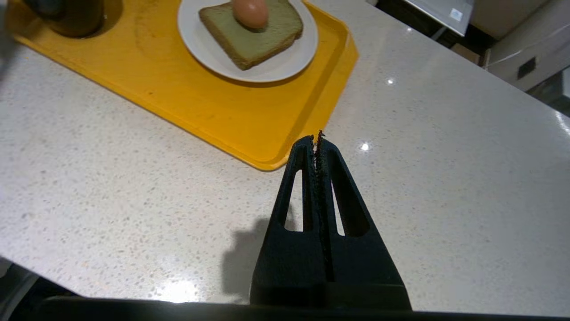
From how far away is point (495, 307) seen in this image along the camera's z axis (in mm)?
368

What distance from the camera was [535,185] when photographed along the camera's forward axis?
18.05 inches

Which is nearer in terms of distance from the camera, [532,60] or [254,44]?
[254,44]

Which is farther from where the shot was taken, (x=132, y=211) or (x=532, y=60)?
(x=532, y=60)

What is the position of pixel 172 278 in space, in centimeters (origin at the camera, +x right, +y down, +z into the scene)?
(-11.5, 12.0, 29.6)

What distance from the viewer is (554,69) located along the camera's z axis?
1.25 metres

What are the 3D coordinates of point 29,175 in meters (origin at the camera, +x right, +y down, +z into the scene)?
(-0.267, 0.014, 0.303)

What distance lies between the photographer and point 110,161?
0.33 meters

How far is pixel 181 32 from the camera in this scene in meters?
0.39

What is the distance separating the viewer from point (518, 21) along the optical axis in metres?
1.68

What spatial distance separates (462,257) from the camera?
0.38 metres

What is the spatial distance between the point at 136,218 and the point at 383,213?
0.30m

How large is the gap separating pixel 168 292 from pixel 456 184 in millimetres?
407

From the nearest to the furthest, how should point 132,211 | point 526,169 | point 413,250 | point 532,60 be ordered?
point 132,211 → point 413,250 → point 526,169 → point 532,60

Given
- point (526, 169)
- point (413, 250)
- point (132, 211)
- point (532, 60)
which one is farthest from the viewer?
point (532, 60)

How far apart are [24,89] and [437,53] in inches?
24.28

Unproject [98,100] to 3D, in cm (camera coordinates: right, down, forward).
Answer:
(-22.5, -7.4, 34.9)

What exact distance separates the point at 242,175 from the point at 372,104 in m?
0.23

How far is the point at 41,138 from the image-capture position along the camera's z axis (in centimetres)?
31.9

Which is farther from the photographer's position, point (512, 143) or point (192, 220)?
point (512, 143)

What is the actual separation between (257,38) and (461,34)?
5.088ft

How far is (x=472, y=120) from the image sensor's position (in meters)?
0.48

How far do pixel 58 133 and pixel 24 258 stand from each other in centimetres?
13.3
